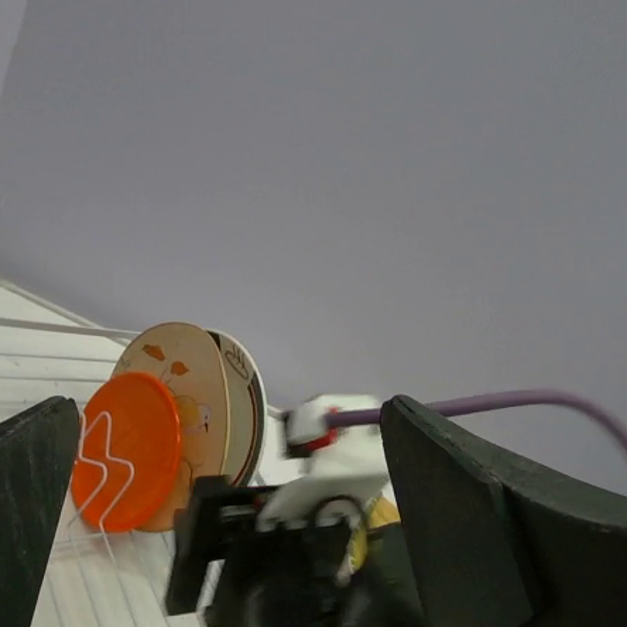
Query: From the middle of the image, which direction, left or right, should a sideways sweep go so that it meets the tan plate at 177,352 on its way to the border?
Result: left
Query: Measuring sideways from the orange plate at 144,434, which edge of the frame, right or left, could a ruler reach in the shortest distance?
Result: left
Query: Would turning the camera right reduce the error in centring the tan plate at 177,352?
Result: no
